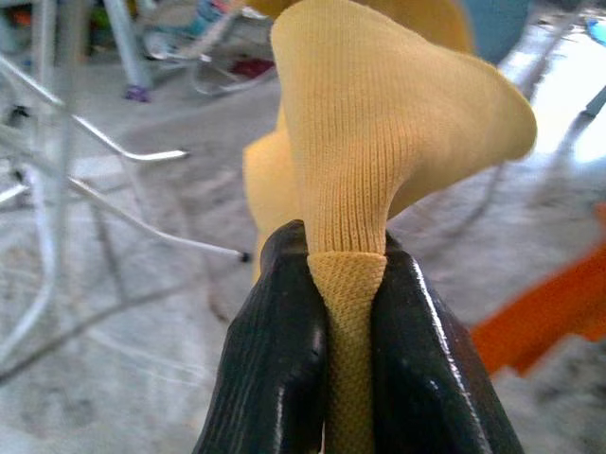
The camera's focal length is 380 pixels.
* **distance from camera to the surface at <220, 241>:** 100.7 centimetres
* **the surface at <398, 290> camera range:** 6.3 centimetres
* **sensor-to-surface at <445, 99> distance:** 9.6 centimetres
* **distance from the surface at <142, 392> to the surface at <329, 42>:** 84.7 centimetres
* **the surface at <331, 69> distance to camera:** 8.5 centimetres
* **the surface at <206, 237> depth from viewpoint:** 101.6 centimetres
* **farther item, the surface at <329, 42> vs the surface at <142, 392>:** the surface at <142, 392>
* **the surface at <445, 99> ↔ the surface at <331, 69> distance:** 3.1 centimetres
